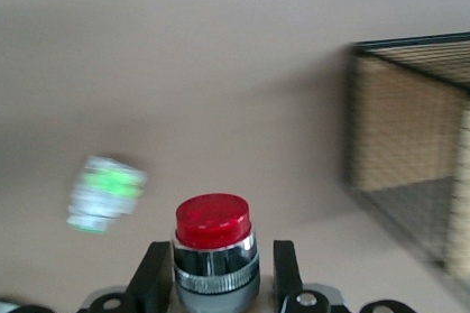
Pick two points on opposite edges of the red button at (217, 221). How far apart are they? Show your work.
Actual span ≈ 2.3 cm
Endpoints: (177, 221), (249, 221)
Apparent span = 249 − 177 = 72 px
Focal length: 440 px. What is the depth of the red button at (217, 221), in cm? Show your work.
Distance from the camera = focal length × actual span / apparent span = 440 × 2.3 / 72 = 14.1 cm
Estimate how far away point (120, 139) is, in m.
0.391
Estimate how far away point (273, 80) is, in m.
0.415
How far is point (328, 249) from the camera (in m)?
0.495
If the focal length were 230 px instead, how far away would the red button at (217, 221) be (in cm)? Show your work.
Distance from the camera = focal length × actual span / apparent span = 230 × 2.3 / 72 = 7.3 cm
